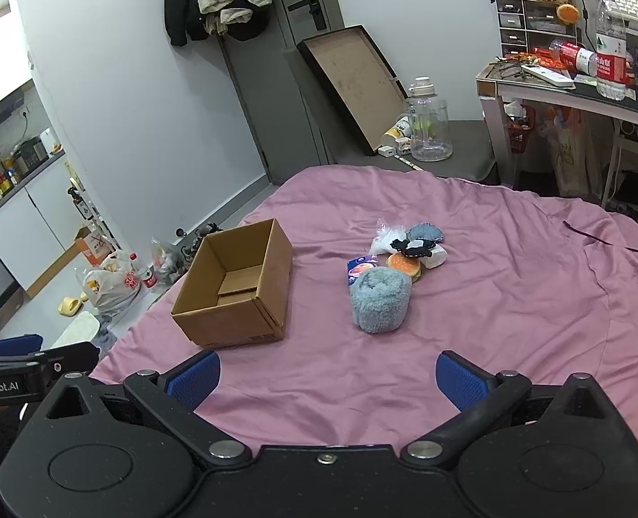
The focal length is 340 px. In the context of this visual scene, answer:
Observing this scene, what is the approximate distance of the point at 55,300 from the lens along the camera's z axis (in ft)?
5.712

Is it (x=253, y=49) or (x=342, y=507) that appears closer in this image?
(x=342, y=507)

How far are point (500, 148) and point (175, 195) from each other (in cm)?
145.0

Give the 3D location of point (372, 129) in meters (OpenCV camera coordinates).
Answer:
(0.164, -0.403, 0.989)

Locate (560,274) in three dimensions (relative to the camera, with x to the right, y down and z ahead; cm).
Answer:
(36.8, 2.0, 41.8)

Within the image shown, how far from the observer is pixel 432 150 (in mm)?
830

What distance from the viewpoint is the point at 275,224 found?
0.570 meters

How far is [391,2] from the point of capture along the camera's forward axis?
88.7cm

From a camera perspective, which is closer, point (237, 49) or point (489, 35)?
point (489, 35)

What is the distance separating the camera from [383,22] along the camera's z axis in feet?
3.150

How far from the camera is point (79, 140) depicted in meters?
1.124

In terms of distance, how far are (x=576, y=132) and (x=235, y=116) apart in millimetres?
1613

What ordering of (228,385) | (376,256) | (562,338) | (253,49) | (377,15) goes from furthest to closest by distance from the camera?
(253,49) → (377,15) → (376,256) → (228,385) → (562,338)

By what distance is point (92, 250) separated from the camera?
66.90 inches

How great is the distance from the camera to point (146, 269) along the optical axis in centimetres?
145.7

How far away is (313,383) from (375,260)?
229 millimetres

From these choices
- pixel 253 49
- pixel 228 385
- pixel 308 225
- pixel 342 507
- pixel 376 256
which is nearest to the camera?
pixel 342 507

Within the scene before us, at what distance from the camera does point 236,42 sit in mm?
1414

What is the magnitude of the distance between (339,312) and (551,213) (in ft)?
1.419

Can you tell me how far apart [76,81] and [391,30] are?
1.287 m

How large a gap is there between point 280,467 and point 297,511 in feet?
0.037

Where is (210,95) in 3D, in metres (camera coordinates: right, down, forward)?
(-0.567, -0.856, 1.553)

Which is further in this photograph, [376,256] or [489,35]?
[489,35]
